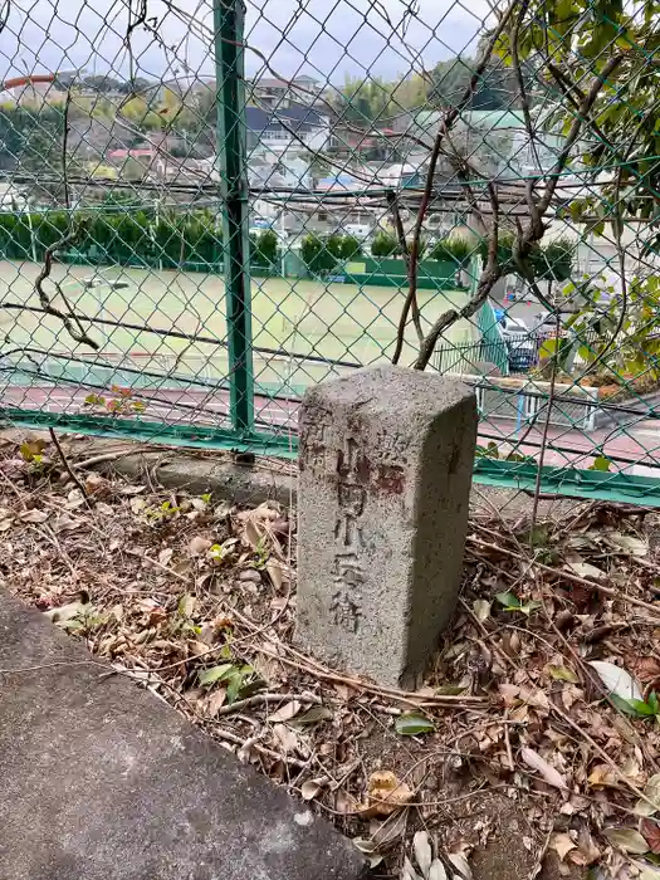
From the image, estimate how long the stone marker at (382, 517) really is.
44 centimetres
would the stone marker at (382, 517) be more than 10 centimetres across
yes
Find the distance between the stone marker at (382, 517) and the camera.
132 centimetres
